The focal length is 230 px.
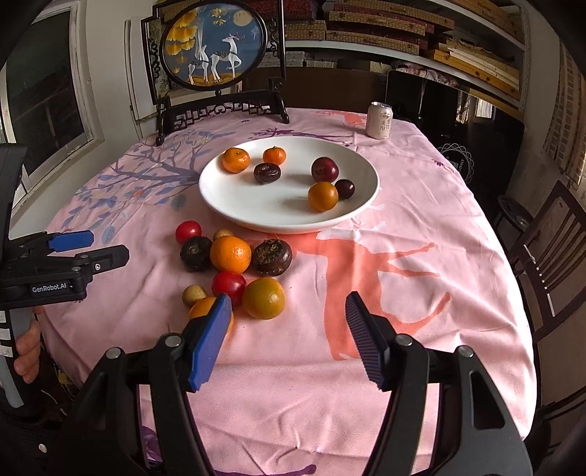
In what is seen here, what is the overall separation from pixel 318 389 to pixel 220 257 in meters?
0.142

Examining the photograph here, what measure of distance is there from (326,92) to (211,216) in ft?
3.753

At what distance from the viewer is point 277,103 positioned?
1.895ft

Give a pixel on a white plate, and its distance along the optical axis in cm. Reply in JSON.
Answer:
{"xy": [256, 211], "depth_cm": 28.4}

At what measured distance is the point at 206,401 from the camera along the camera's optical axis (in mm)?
126

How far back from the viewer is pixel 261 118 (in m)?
0.606

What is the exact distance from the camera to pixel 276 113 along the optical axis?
24.44 inches

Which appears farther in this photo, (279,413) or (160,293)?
(160,293)

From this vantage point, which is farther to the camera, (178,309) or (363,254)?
(363,254)

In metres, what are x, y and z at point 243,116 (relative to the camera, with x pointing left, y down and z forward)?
(0.145, -0.386, 0.625)

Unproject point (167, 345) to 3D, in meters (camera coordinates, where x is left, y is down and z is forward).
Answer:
(0.046, 0.040, 0.068)

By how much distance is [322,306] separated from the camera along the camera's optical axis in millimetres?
198

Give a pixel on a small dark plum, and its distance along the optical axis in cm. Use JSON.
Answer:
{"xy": [344, 189], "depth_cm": 28.2}

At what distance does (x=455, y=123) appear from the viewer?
1727mm

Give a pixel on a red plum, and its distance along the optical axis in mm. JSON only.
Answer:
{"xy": [324, 169], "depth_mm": 303}

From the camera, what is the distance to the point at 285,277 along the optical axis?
21.9cm

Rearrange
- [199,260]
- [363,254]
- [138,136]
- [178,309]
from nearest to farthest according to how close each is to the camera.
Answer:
[178,309] → [199,260] → [363,254] → [138,136]

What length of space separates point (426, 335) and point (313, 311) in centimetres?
11.0

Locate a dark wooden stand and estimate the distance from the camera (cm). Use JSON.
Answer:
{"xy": [223, 108], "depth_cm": 57.6}

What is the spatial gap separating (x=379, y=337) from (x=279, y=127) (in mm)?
570

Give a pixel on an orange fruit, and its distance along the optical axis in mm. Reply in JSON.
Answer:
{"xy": [322, 196], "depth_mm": 260}

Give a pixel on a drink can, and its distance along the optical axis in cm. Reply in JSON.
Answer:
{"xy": [380, 120], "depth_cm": 46.1}

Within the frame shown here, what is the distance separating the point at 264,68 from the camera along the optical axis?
105.3 cm
